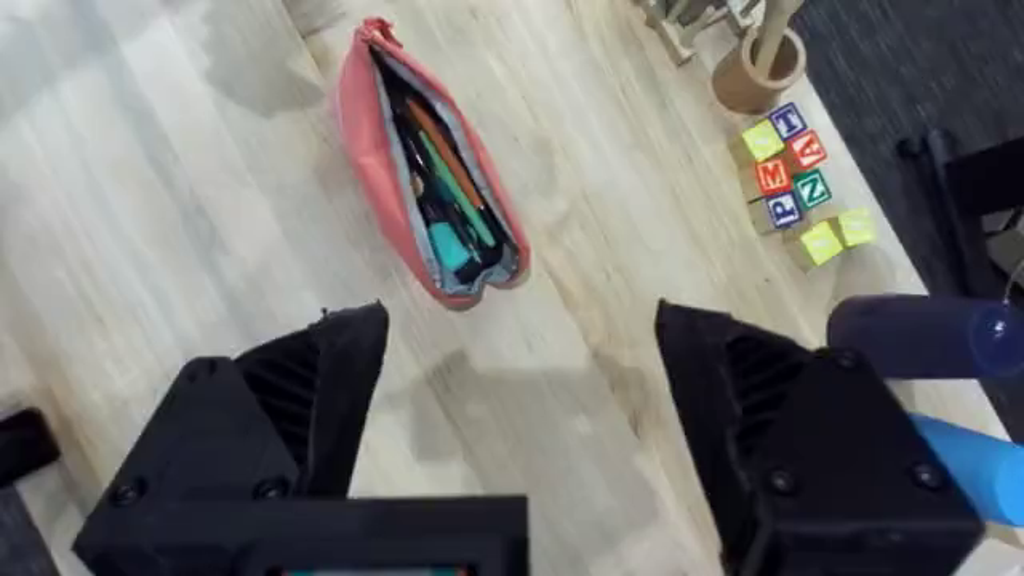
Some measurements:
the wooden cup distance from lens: 51.2cm
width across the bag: 9.2cm
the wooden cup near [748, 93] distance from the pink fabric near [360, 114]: 33.0cm
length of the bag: 21.2cm
